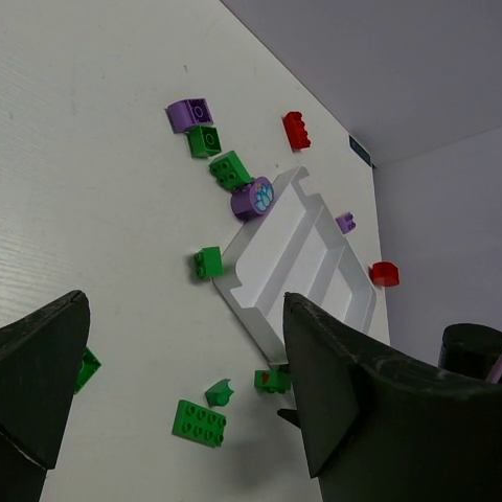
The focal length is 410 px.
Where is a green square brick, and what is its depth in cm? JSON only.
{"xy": [203, 138], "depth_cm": 49.3}
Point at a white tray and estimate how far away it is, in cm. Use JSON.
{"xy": [294, 250], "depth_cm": 59.5}
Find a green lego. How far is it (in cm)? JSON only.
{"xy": [199, 424], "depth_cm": 41.3}
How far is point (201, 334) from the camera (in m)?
0.45
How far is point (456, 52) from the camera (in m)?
0.68
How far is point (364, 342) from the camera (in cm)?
9.5
